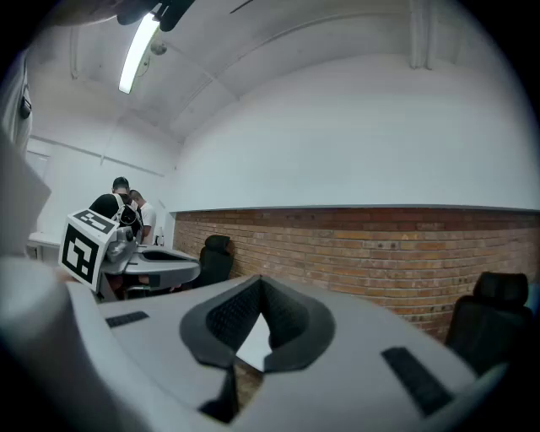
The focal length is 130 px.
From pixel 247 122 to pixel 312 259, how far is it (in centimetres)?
147.3

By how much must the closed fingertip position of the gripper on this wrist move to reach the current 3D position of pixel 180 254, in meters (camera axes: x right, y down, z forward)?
(-0.142, 0.014, 0.083)

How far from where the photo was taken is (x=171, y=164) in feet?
6.980

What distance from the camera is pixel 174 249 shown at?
1.954 metres

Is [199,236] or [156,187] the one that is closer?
[199,236]

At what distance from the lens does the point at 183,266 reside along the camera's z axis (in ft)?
0.497

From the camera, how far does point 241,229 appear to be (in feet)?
3.899

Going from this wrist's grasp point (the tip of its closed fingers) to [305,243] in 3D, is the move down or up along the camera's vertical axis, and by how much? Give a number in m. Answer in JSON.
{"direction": "down", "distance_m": 0.146}

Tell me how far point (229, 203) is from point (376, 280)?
1242mm

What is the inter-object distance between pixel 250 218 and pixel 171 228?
1.868m

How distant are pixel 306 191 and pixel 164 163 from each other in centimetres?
272.7

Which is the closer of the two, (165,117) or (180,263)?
(180,263)

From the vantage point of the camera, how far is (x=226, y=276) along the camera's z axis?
0.987m

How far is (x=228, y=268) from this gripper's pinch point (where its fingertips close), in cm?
103.5

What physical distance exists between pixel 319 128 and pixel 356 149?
319 mm

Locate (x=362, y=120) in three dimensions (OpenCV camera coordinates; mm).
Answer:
(655, -655, 635)

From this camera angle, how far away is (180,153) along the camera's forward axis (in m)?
2.216

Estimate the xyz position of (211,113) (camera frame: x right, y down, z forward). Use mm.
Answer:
(-974, -1779, 1774)

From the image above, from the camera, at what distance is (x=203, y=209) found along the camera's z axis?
4.410 feet

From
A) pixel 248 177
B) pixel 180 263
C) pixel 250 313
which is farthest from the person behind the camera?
pixel 248 177

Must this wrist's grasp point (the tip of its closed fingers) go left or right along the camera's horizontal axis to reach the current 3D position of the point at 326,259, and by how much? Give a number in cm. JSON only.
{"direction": "right", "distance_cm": 40.1}

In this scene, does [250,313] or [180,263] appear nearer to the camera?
[250,313]

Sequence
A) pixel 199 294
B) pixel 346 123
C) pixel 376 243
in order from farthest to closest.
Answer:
pixel 346 123 → pixel 376 243 → pixel 199 294

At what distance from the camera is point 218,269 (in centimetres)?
104.6

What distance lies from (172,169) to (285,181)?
98.68 inches

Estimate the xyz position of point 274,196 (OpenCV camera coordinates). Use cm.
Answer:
(5.2, -13.5, 89.4)

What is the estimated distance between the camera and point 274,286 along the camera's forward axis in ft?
0.296
